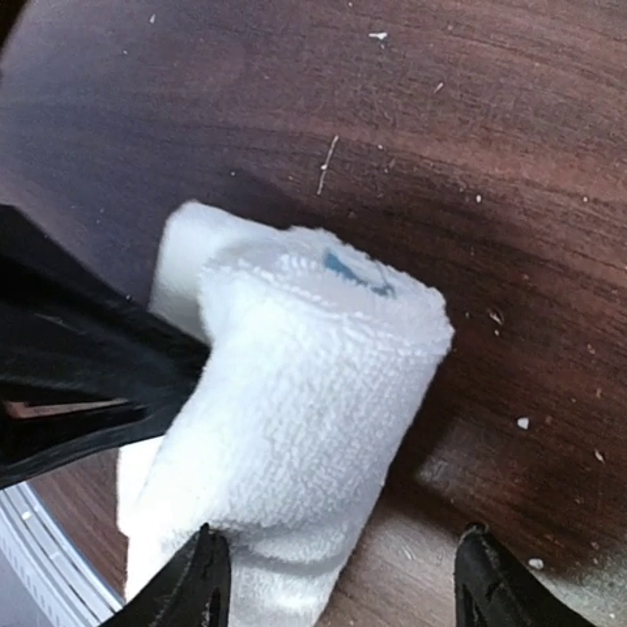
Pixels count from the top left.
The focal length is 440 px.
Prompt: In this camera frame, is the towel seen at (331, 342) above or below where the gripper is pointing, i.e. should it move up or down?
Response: up

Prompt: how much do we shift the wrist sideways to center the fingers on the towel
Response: 0.002 meters left

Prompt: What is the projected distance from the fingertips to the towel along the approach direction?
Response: about 0.010 meters

